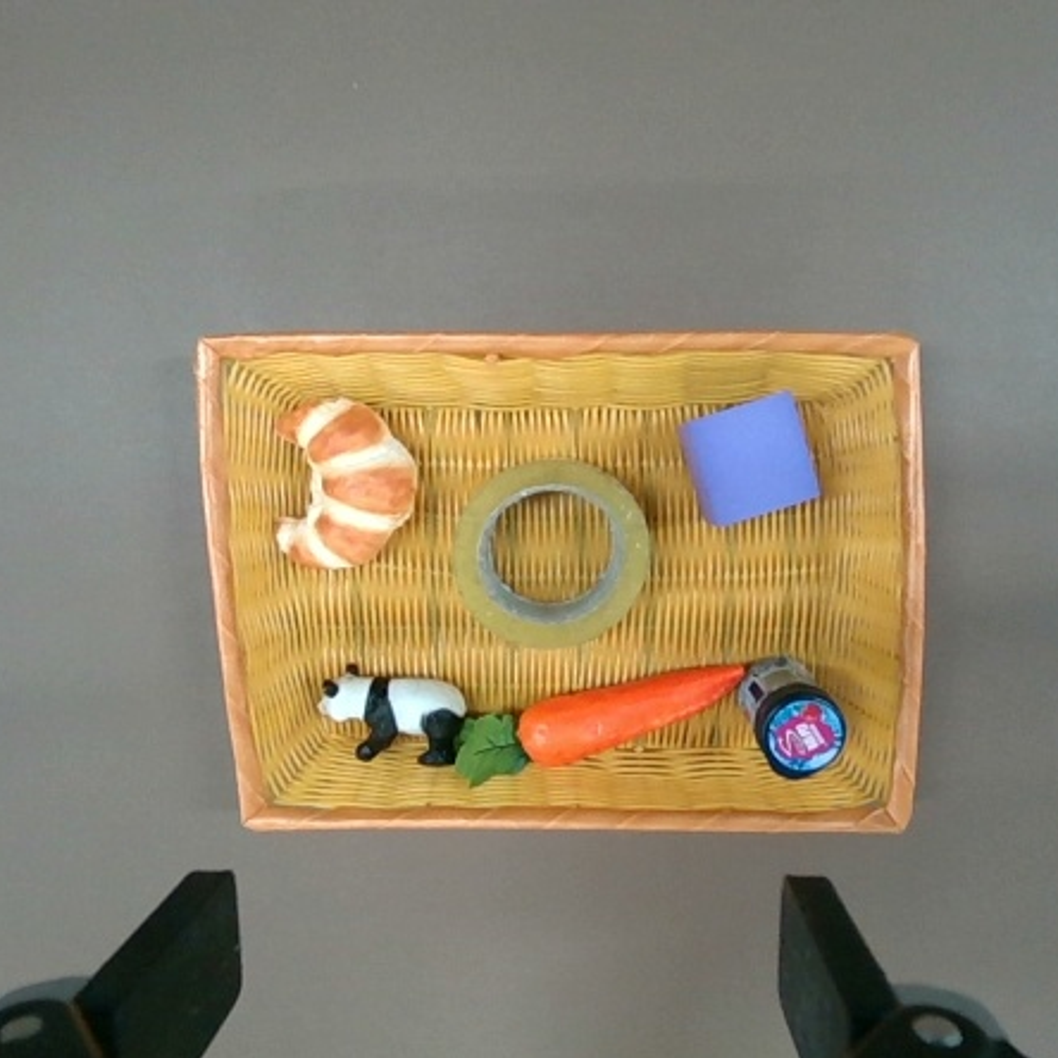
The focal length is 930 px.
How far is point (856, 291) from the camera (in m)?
0.554
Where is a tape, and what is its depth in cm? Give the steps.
Location: (525, 620)
Edge pixels: (453, 554), (649, 554)
Size in the image = 649 - 453 = 196 px
True size: about 11.2 cm
Depth = focal length * true size / size in the image = 930 * 11.2 / 196 = 53.1 cm
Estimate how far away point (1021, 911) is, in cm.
61.3
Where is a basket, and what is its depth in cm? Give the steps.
Location: (816, 582)
Edge pixels: (213, 582), (923, 582)
Size in the image = 923 - 213 = 710 px
True size: about 39.9 cm
Depth = focal length * true size / size in the image = 930 * 39.9 / 710 = 52.3 cm
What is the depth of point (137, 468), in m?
0.576
